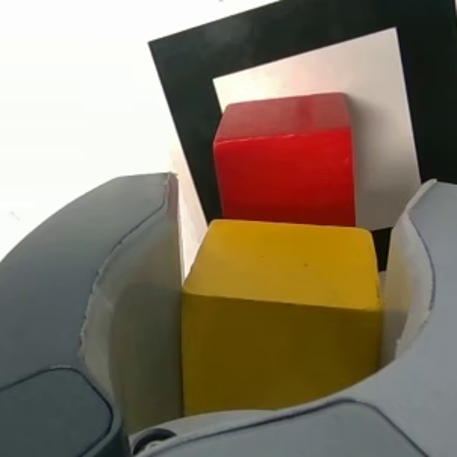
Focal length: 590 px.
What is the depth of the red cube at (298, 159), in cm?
17.3
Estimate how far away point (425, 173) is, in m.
0.208
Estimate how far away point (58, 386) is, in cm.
7.2
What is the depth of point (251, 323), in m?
0.119
